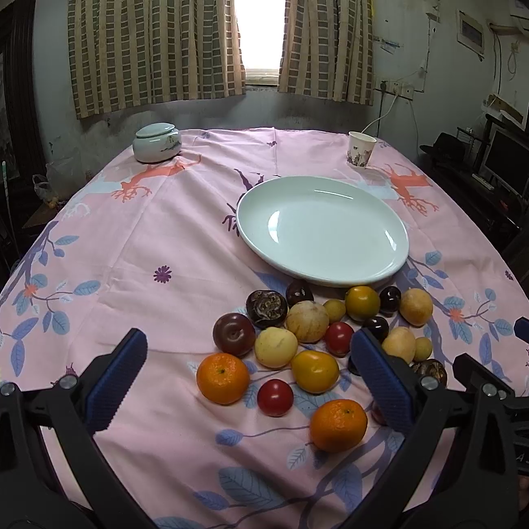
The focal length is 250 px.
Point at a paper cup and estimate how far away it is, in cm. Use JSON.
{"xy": [361, 144], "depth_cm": 49.9}
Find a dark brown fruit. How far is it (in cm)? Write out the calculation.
Pixel: (266, 307)
Edges: (247, 312), (286, 304)
Apparent size = √((286 − 247)² + (312 − 304)²) = 40 px
Real size ≈ 3.9 cm
Depth = focal length × real size ÷ apparent size = 250 × 3.9 ÷ 40 = 24.4 cm
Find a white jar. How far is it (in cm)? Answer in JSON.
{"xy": [158, 142], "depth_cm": 55.3}
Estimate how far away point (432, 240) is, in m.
0.341
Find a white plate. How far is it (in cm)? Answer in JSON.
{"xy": [323, 230], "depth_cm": 36.0}
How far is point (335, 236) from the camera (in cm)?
35.0
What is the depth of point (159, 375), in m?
0.206
